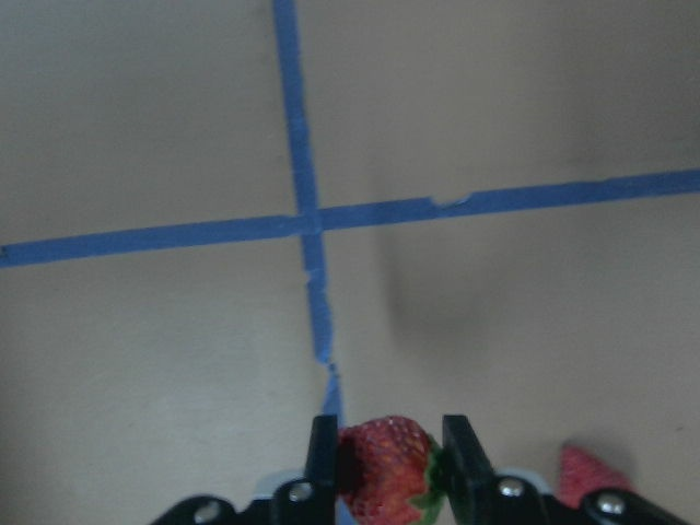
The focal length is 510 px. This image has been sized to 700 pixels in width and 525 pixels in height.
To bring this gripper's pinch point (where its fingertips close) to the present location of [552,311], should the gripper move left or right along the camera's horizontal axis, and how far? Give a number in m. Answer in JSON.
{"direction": "right", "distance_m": 0.076}

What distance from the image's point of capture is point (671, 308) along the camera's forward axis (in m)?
0.220

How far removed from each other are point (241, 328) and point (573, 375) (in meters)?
0.148

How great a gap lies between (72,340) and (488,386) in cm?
18.7

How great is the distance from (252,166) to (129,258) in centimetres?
6.8

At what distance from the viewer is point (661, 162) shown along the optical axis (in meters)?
0.216

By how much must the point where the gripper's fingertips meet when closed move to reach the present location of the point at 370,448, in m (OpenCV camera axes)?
(-0.007, -0.003, -0.011)

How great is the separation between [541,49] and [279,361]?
17.5cm

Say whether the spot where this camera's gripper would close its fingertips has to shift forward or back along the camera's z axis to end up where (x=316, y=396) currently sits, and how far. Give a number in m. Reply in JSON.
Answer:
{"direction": "forward", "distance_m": 0.066}

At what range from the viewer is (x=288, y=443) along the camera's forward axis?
8.98 inches

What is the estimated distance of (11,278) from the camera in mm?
227

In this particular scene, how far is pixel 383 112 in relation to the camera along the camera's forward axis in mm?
218

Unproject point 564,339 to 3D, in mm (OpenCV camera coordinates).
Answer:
(93, 33, 222)

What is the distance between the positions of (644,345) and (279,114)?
188mm

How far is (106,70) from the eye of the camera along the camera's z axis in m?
0.220

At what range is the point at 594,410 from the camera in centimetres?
22.4

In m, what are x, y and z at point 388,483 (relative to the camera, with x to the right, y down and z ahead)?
(0.011, 0.062, 0.143)

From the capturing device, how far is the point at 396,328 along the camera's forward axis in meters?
0.224

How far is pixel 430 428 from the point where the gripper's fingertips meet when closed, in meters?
0.072

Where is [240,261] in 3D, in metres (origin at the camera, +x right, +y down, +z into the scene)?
(-0.049, -0.001, 0.224)

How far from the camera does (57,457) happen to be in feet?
0.762

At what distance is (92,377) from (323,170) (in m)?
0.140
